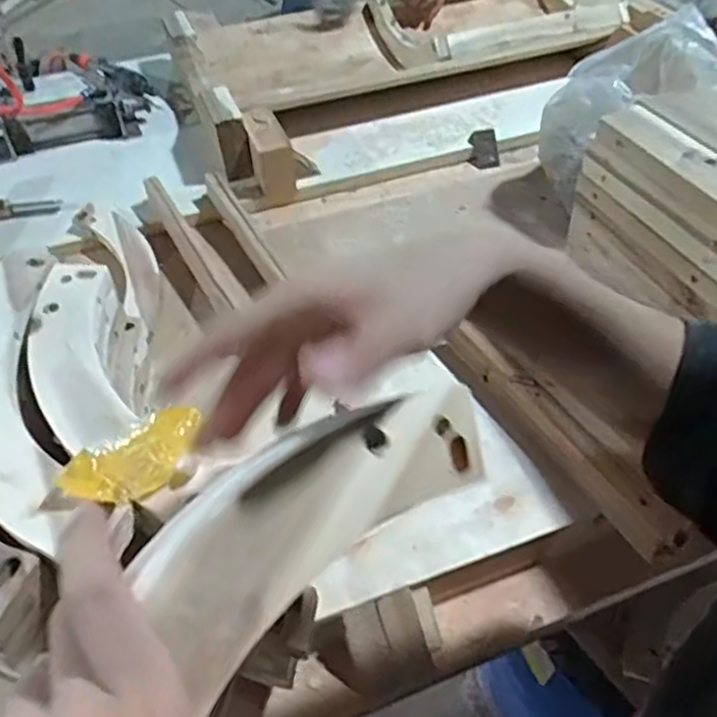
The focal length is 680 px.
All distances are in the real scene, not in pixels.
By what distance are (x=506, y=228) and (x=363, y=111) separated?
14.37 inches

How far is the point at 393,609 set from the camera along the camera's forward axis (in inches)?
21.71

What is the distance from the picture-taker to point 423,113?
113.4 cm

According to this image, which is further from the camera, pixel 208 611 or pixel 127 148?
pixel 127 148

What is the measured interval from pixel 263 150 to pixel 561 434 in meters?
0.582

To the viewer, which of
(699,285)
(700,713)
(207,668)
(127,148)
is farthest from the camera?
(127,148)

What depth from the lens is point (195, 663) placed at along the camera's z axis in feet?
0.718

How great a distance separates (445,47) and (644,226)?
2.082ft

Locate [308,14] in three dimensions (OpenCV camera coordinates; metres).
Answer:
(-0.093, -0.641, 1.240)

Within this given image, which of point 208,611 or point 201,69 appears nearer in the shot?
point 208,611

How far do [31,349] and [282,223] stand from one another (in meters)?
0.535

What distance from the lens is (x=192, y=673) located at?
0.218 metres

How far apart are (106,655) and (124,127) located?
42.97 inches

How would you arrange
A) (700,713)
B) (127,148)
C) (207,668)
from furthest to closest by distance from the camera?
1. (127,148)
2. (700,713)
3. (207,668)

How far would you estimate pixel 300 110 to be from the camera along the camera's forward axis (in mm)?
1109

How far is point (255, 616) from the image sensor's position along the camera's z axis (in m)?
0.232

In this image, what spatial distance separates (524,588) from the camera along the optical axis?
59.3 cm

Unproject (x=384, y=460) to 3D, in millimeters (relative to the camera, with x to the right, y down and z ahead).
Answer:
(10, 40, 268)

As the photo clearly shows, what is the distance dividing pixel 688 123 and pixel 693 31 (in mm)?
396

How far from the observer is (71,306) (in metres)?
0.474

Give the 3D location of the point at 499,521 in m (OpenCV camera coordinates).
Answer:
(0.122, 0.141, 0.591)

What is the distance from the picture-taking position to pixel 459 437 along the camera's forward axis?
11.25 inches
